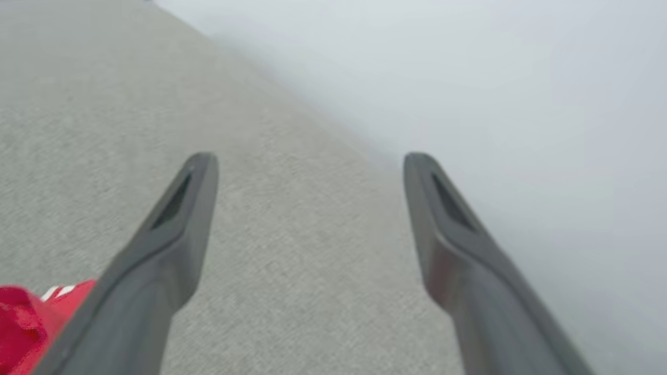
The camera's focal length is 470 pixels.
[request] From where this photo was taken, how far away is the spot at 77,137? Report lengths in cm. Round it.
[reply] The depth is 38 cm.
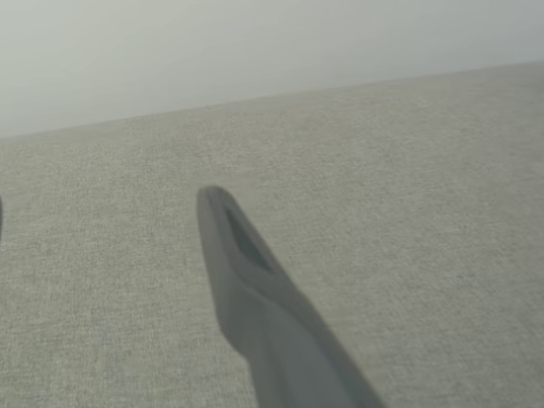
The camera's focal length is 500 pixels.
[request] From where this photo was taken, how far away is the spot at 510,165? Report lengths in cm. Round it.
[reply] The depth is 36 cm.
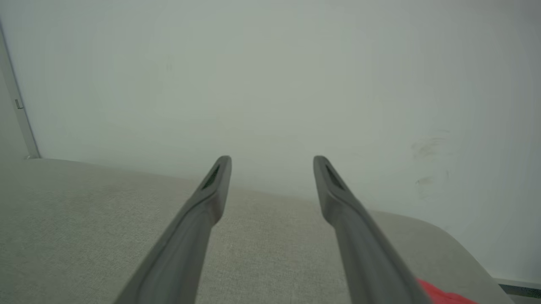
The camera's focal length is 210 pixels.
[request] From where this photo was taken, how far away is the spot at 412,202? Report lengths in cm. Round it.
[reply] The depth is 58 cm.
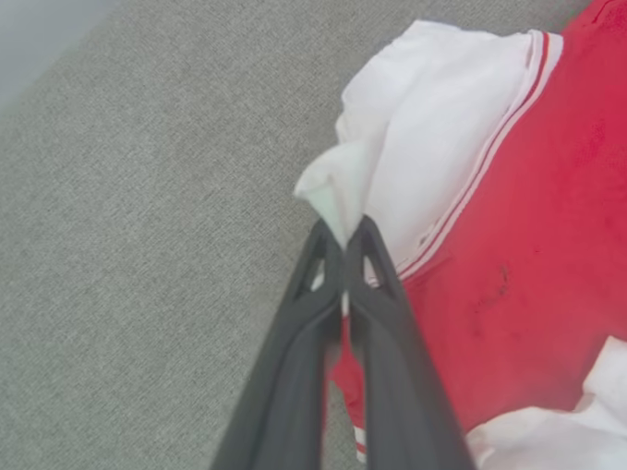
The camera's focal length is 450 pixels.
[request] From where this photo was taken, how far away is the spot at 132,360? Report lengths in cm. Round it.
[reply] The depth is 26 cm.
